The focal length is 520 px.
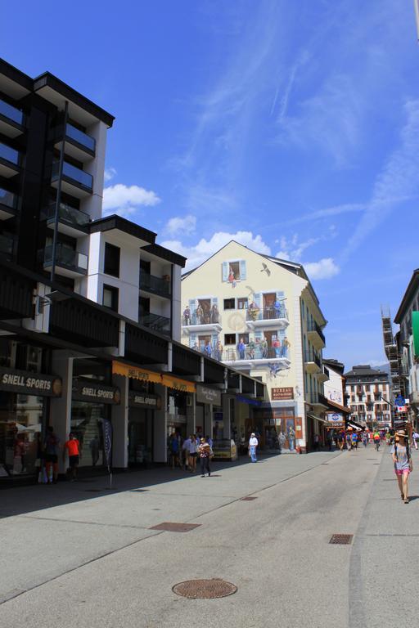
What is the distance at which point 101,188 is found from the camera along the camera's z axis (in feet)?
113

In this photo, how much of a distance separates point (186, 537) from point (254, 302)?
1441 inches

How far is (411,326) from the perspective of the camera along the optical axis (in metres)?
54.5

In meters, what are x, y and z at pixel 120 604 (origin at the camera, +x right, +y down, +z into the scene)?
(-0.88, 2.89, 5.18)

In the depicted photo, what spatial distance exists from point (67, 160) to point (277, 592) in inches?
1291

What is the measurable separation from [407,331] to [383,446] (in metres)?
13.6

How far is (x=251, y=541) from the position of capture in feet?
26.9

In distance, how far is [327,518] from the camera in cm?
1045

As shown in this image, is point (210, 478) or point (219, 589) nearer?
point (219, 589)

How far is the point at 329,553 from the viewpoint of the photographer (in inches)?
288

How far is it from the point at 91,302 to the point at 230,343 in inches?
1147

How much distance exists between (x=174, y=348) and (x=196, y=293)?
23990 millimetres

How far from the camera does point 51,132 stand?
3256 cm

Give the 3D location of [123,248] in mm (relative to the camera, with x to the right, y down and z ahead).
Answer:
(-5235, -3995, 31688)

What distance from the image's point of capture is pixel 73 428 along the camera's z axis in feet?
61.6

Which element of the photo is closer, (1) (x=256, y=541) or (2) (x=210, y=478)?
(1) (x=256, y=541)

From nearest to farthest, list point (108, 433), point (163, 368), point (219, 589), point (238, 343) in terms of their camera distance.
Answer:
point (219, 589)
point (108, 433)
point (163, 368)
point (238, 343)

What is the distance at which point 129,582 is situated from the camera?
5953 millimetres

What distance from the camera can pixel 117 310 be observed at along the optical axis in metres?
30.6

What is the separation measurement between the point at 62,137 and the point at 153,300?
11.5 m

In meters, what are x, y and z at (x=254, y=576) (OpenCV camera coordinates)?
(0.54, 3.12, 6.22)

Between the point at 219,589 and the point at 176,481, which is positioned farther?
the point at 176,481

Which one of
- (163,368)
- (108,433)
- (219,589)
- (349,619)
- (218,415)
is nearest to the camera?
(349,619)
